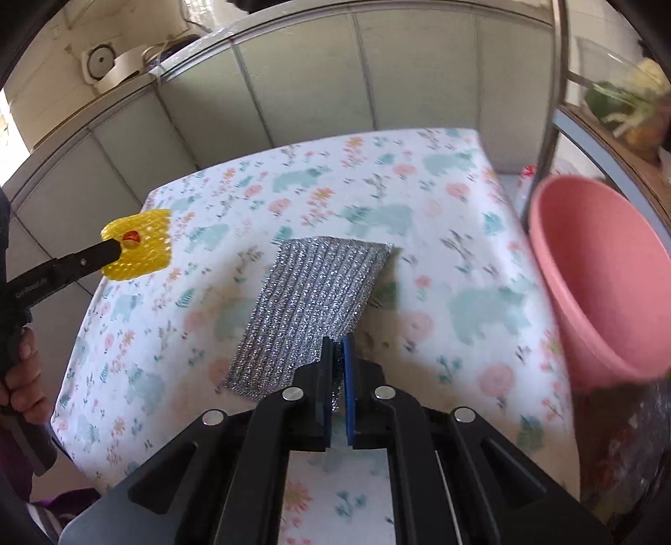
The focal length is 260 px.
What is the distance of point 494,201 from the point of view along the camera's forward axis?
184 mm

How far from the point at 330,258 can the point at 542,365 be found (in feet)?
0.489

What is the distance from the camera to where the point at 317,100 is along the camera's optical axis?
0.737 meters

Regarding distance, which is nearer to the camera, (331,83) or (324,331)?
(324,331)

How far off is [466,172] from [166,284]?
0.322 metres

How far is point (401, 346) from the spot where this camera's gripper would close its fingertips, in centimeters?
4.1

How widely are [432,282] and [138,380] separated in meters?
0.254

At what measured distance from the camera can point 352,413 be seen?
73 millimetres

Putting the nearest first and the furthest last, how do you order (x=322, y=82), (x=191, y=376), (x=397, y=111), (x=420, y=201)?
1. (x=191, y=376)
2. (x=420, y=201)
3. (x=322, y=82)
4. (x=397, y=111)

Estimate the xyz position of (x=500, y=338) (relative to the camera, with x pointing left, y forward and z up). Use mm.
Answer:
(-99, 130, -37)

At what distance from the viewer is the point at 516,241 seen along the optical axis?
156 mm

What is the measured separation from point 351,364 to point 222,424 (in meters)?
0.053

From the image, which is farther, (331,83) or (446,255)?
(331,83)

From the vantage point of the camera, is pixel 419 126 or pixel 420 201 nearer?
pixel 420 201

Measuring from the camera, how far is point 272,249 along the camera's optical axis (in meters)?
0.217

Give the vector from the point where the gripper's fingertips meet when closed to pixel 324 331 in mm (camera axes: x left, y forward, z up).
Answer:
(8, 11, 6)

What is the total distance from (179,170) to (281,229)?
94.6 centimetres

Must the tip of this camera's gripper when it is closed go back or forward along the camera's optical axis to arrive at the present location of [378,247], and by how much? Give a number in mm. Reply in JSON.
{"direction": "forward", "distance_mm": 41}

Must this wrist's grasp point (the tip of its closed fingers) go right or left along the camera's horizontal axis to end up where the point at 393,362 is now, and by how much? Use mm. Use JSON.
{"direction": "right", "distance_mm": 32}

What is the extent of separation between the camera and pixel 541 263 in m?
0.142

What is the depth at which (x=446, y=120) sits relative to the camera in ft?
2.449

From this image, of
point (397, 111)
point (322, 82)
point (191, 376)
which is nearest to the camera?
point (191, 376)

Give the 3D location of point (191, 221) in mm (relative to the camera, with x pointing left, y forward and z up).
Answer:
(179, 279, 68)

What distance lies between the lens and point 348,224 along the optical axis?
0.215 metres

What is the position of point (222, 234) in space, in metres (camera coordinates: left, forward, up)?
(0.118, 0.246, 0.044)

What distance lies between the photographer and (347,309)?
0.145 m
